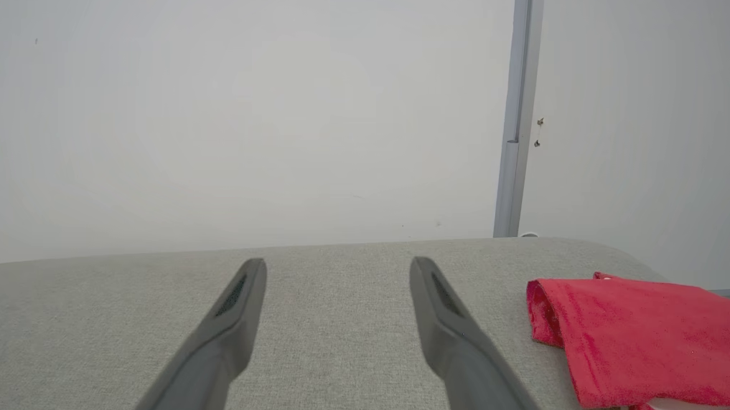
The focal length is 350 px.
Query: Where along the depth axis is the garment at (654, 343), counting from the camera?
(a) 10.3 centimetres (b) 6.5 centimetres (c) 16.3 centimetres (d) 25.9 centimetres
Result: d
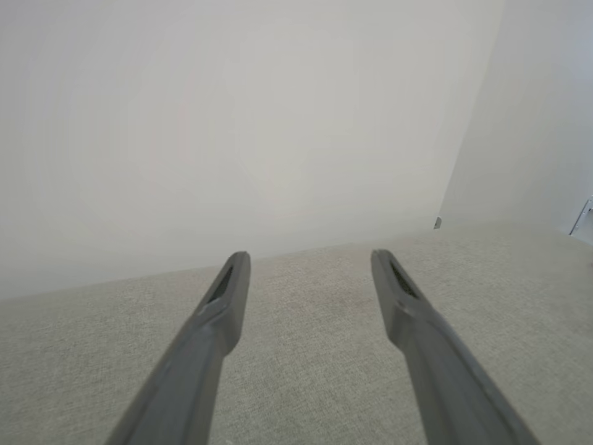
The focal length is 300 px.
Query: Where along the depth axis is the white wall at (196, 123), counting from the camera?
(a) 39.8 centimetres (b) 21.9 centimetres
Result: a
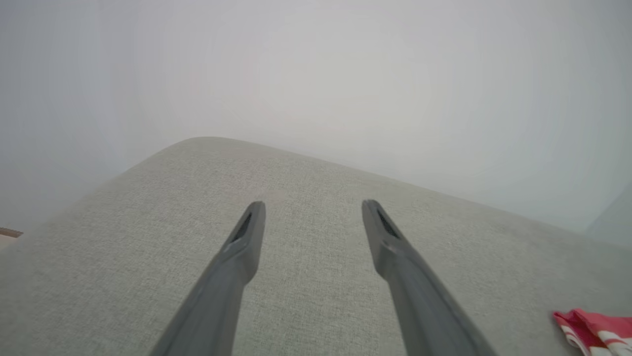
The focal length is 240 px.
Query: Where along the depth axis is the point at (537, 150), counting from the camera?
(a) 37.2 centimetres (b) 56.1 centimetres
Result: b
